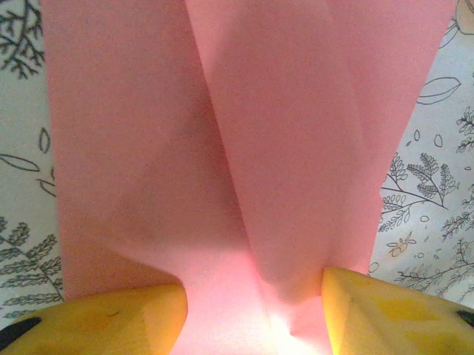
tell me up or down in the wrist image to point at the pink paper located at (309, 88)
up
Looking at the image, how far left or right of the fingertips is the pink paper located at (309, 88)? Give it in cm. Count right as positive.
+1.6
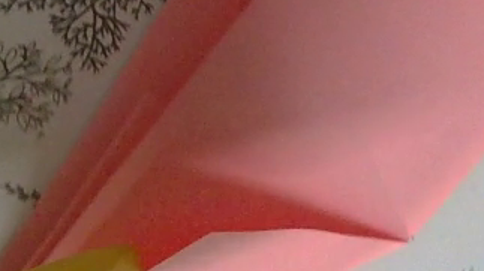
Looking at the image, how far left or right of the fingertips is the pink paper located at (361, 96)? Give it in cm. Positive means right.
+1.1
